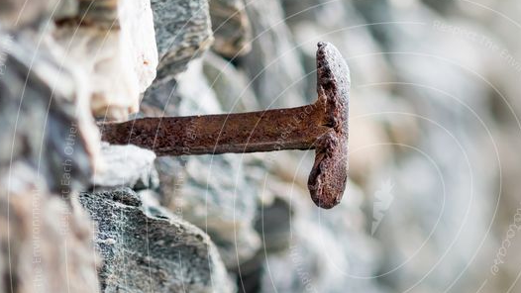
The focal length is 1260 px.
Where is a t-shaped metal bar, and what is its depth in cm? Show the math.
Pixel: (263, 132)
Opposite edges: (103, 138), (347, 128)
Size in pixels = sqrt((347 - 103)^2 + (138 - 128)^2) = 244 px
Physical size ≈ 9.0 cm
Depth = focal length * physical size / size in pixels = 1260 * 9.0 / 244 = 46.5 cm
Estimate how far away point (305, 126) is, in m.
0.47
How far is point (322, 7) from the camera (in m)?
0.74
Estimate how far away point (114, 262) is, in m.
0.49
